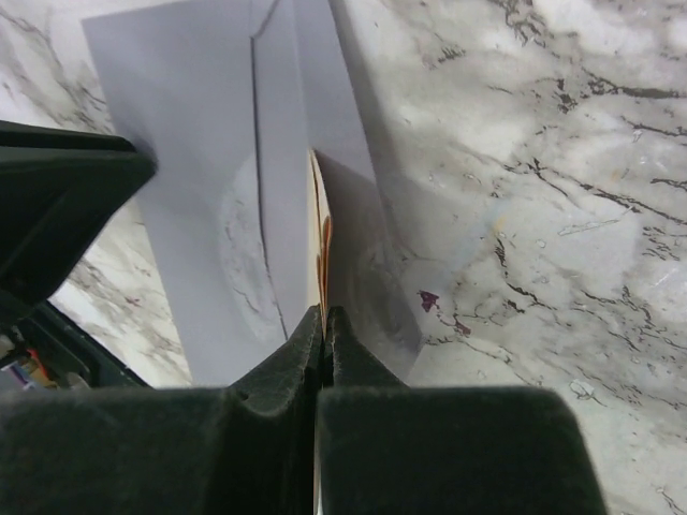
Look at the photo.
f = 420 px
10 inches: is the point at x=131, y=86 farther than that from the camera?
No
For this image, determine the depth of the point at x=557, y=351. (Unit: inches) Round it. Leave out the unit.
6
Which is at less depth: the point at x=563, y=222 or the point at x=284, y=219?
point at x=563, y=222
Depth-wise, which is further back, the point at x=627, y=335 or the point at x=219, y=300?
point at x=219, y=300
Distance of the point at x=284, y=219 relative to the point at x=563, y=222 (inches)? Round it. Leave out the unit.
4
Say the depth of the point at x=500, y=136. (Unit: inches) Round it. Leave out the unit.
5
